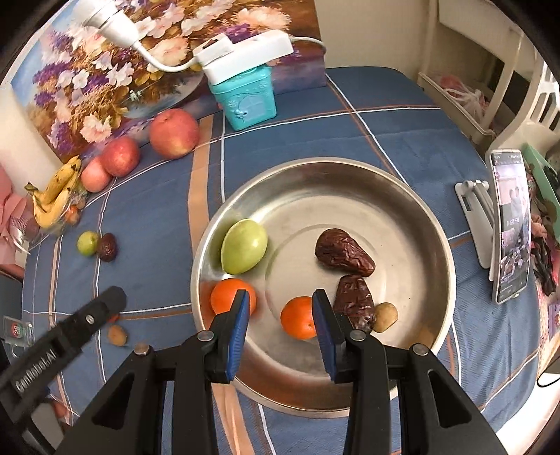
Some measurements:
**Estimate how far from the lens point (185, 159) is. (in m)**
0.271 meters

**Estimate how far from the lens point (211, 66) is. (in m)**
0.181 meters

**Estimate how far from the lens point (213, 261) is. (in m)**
0.188 meters

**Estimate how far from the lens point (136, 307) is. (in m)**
0.207 meters

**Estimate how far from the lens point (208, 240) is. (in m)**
0.187 meters

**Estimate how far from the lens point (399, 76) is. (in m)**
0.290 meters

